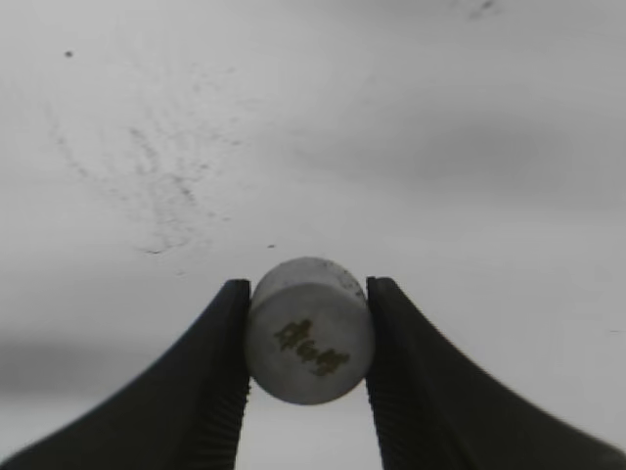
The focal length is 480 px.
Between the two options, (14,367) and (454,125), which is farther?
(14,367)

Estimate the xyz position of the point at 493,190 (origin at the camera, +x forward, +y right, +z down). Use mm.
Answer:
(273, 101, -15)

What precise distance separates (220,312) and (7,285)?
9.42 inches

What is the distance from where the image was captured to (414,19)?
232 millimetres

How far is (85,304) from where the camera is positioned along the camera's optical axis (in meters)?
0.286

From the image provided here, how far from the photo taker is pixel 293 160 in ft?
0.842

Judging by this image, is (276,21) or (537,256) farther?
(537,256)

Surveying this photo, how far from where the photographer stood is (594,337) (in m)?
0.323

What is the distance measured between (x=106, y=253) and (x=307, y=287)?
210 mm

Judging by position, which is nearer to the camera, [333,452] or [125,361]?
[125,361]

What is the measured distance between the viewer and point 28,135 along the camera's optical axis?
0.790 ft

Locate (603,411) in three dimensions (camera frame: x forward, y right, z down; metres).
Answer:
(0.354, 0.212, 0.143)

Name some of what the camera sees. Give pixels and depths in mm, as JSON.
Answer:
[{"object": "cap", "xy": [309, 330], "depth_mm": 99}]

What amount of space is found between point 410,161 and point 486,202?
53mm

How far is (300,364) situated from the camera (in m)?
0.101

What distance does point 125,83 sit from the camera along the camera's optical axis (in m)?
0.233

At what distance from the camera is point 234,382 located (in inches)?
3.72

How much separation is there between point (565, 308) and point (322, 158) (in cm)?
19.0
